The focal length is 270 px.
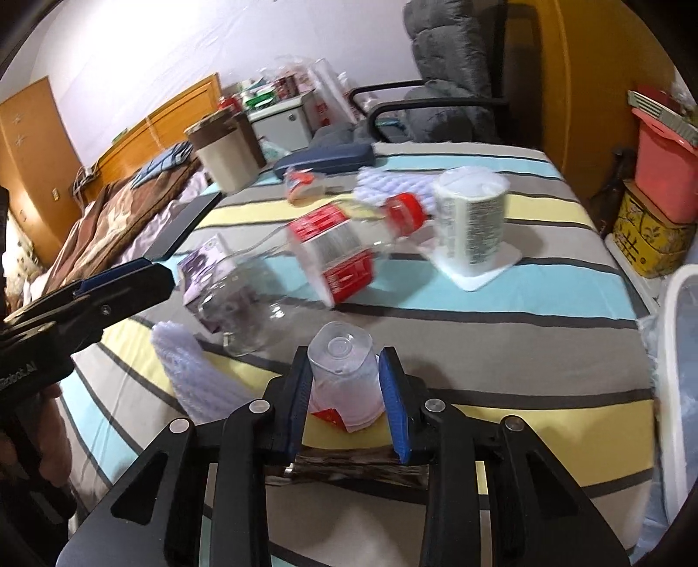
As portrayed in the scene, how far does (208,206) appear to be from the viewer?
37.4cm

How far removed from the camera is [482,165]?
0.273 meters

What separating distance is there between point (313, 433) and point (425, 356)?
7.5cm

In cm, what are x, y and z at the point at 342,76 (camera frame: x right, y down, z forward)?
(0.3, -84.4, 81.9)

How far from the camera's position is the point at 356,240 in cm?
15.4

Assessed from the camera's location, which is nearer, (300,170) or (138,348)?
(138,348)

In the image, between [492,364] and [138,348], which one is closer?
[492,364]

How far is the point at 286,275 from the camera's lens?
0.219m

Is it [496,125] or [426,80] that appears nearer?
[496,125]

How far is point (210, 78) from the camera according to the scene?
2.718ft

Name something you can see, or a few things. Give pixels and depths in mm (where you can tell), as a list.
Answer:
- small clear plastic cup (345,374)
- brown snack wrapper (349,469): 106 mm

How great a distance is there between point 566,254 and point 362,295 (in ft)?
0.555

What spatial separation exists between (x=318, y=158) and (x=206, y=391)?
316 millimetres

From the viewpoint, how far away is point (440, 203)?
6.00 inches

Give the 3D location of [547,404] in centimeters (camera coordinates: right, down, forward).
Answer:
(10.8, 6.0, 10.0)

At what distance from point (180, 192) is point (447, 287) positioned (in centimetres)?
93.9

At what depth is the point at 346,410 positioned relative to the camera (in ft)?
0.393

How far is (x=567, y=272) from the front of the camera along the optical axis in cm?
14.5
